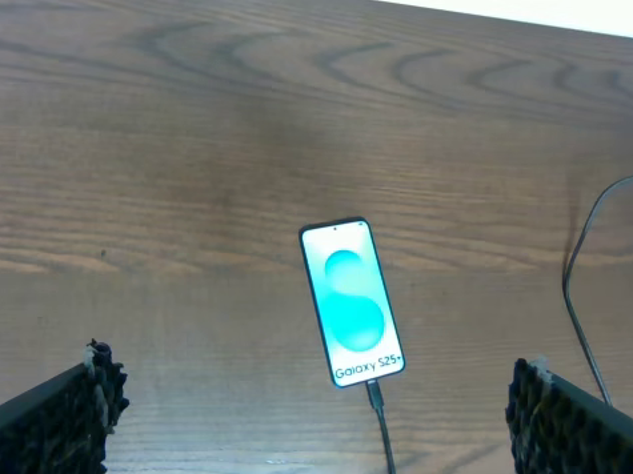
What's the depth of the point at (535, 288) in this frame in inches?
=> The point at (535, 288) sits about 19.2 inches away.
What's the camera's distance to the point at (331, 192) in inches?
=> Roughly 18.3 inches.
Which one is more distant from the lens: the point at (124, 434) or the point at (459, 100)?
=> The point at (459, 100) is further.
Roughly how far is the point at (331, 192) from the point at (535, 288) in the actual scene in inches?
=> 10.1 inches or so.
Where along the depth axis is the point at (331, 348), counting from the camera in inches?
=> Approximately 16.3 inches.
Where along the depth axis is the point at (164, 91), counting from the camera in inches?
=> Its depth is about 17.9 inches.
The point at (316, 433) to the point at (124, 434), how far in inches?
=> It's about 6.5 inches.
